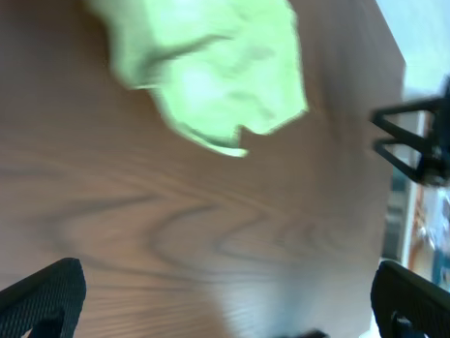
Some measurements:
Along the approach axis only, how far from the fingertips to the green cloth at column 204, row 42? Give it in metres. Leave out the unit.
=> 0.29
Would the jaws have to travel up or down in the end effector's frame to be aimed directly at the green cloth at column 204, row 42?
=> up
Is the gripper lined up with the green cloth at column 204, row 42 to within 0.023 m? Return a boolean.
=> False
